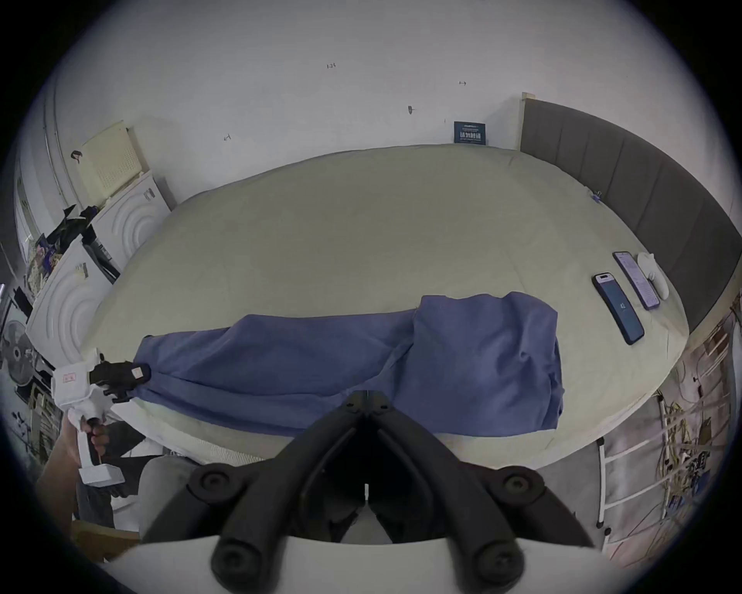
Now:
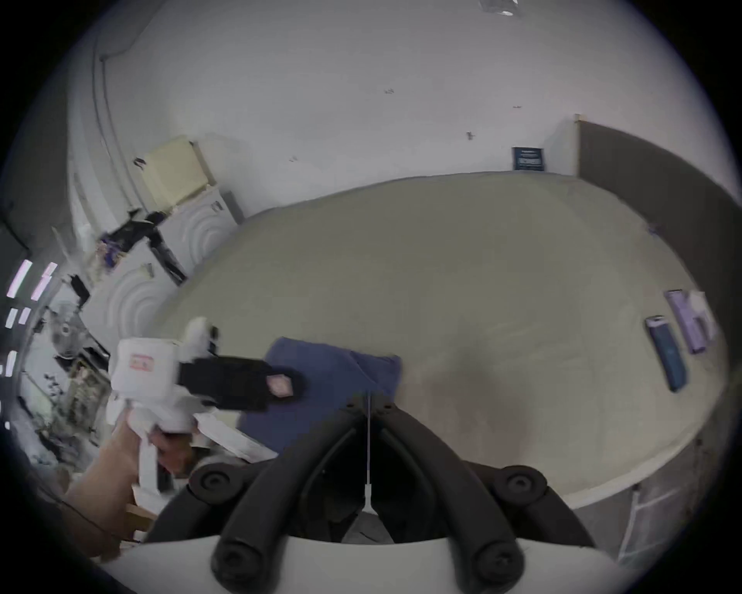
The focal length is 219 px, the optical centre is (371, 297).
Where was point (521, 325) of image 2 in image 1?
[462, 280]
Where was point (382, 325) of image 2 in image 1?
[309, 291]
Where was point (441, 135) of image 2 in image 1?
[380, 108]
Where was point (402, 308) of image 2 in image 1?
[331, 272]
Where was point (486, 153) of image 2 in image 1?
[426, 127]
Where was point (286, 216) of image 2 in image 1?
[218, 197]
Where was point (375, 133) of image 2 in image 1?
[312, 107]
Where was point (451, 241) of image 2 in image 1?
[384, 205]
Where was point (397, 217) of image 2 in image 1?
[329, 187]
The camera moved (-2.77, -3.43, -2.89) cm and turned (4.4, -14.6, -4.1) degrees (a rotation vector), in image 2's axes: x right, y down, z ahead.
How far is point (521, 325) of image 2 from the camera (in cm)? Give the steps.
Same point in image 1: (462, 280)
Lens distortion: too large to triangulate
Estimated depth ≈ 29.2 cm
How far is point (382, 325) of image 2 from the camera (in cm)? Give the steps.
Same point in image 1: (309, 291)
Lens distortion: small
Corrected for the turn = (309, 291) rotated by (-4.4, 14.6, 4.1) degrees = (366, 306)
Shift in y = 306 - 325 = -19 px
Pixels from centre = 306 - 297 = 9 px
Depth = (focal length * move down - pixels from centre * move ahead) / shift = (219 * (-3.43) - 9 * (-2.89)) / (-19) = (-751.17 - (-26.01)) / (-19) = -725.16 / (-19) = 38.2 cm
